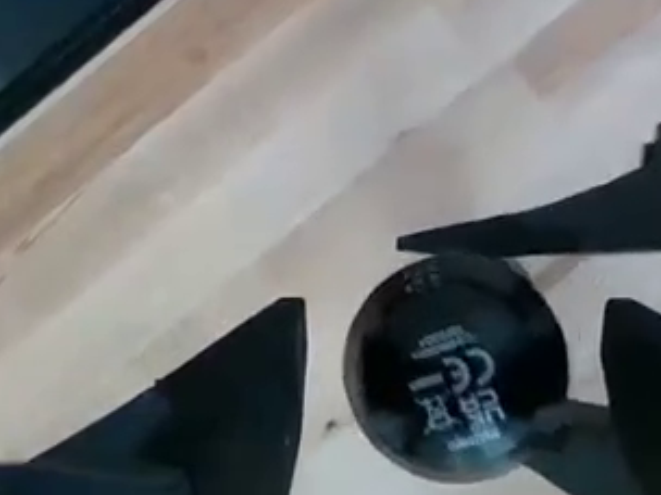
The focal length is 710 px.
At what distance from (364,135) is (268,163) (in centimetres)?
4.9

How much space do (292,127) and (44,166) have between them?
0.129 m

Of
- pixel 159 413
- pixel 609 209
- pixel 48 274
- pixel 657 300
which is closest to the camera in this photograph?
pixel 159 413

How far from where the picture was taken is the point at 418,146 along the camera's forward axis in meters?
0.339

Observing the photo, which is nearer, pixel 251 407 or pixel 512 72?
pixel 251 407

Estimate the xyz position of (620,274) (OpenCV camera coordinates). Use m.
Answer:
(0.135, 0.013, 0.317)

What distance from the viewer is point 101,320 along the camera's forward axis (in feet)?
1.181

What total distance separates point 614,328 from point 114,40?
0.338 metres

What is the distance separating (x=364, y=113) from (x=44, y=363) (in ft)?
0.650

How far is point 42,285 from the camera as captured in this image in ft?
1.205

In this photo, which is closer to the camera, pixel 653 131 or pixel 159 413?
pixel 159 413

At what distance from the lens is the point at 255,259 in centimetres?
35.0

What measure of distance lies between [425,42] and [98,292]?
203mm

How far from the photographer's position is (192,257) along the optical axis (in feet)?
1.167

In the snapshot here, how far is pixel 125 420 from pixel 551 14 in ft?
1.038

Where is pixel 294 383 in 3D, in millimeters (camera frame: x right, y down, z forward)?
(-4, 18, 95)

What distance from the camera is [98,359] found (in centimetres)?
35.8

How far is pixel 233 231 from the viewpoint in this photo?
0.353m

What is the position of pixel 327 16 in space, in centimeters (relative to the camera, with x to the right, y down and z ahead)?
(-0.1, -11.7, 35.3)

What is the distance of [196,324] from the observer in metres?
0.352

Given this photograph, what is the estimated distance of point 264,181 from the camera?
35.2cm

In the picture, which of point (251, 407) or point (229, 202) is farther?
point (229, 202)

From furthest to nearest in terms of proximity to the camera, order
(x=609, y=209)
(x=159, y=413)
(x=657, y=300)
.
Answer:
(x=657, y=300) → (x=609, y=209) → (x=159, y=413)
